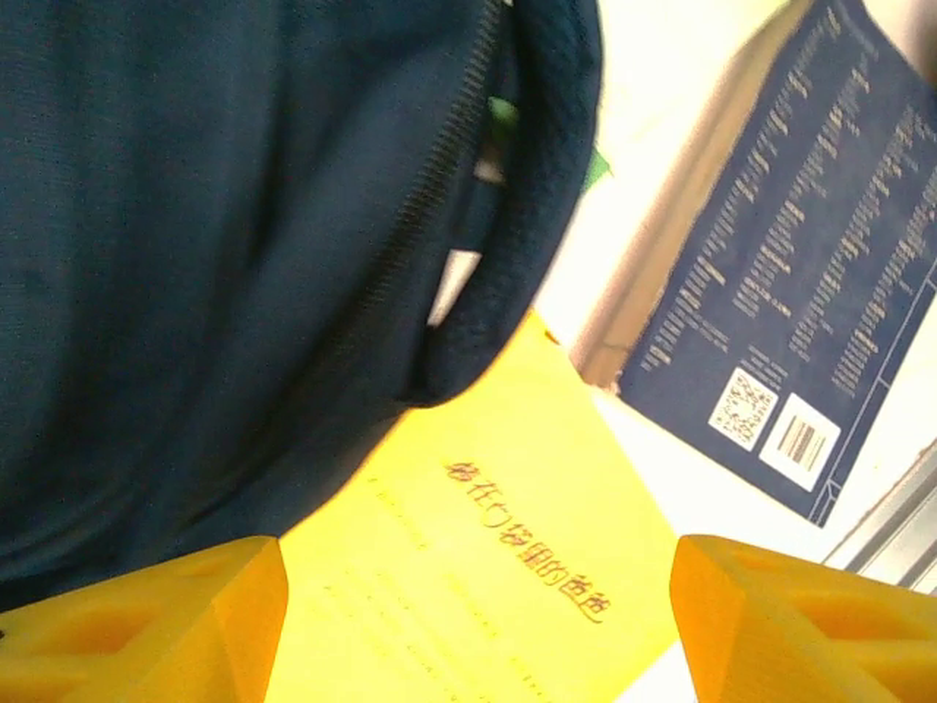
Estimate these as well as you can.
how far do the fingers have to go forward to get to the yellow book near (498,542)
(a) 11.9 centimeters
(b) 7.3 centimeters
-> b
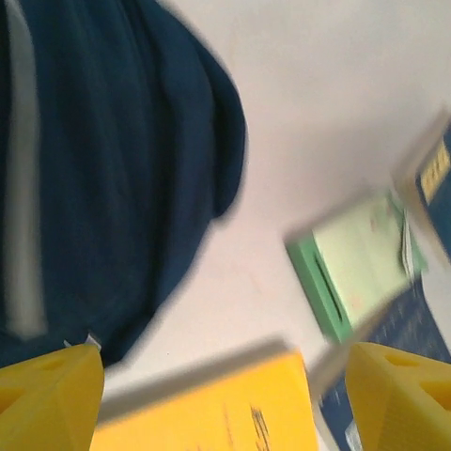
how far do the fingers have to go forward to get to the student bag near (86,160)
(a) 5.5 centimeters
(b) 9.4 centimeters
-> b
